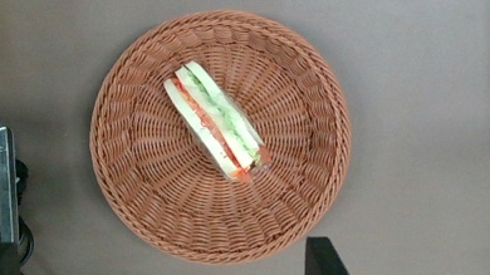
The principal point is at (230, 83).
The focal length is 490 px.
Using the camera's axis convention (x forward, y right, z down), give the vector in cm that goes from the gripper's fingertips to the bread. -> (34.2, -0.3, -1.3)
